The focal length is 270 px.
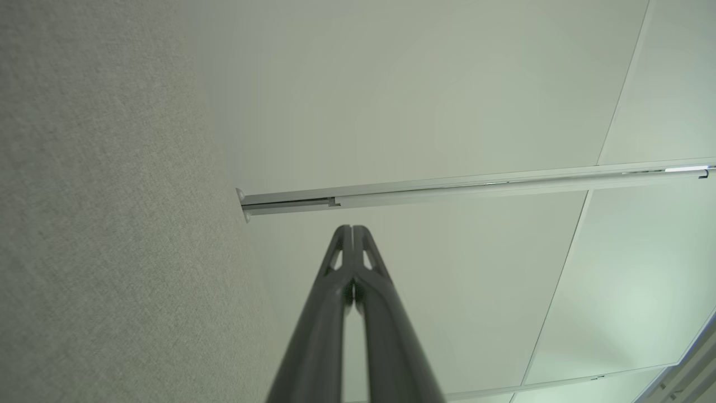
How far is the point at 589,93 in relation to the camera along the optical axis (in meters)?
0.708

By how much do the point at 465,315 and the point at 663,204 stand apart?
79.1cm

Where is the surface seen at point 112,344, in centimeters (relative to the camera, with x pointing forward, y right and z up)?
(15.9, -15.3, -8.0)

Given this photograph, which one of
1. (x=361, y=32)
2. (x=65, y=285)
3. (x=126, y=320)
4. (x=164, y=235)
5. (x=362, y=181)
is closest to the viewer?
(x=65, y=285)

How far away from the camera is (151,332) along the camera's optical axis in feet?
0.631

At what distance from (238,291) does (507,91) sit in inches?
29.71

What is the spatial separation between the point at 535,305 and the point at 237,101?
48.11 inches

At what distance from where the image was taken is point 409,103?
67.8cm

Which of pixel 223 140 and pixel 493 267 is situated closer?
pixel 223 140

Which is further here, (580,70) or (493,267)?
(493,267)

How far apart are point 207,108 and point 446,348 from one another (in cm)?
115.1

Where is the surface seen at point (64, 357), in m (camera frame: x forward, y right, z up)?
(0.130, -0.154, -0.074)

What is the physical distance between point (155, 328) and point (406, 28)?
69.8cm

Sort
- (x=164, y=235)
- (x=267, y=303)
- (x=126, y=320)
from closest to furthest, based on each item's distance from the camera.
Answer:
(x=126, y=320) → (x=164, y=235) → (x=267, y=303)

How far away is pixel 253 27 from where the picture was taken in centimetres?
57.4

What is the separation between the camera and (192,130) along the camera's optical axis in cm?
28.9

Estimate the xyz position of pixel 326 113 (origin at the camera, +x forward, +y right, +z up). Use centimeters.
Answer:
(66.9, -8.4, 25.0)

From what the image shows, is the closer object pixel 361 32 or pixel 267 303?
pixel 267 303

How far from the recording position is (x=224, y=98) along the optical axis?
63.0cm

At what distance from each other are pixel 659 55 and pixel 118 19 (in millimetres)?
1136

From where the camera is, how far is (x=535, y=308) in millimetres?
1050

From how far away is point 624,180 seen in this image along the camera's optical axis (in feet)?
2.685

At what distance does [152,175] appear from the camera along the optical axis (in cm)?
21.3
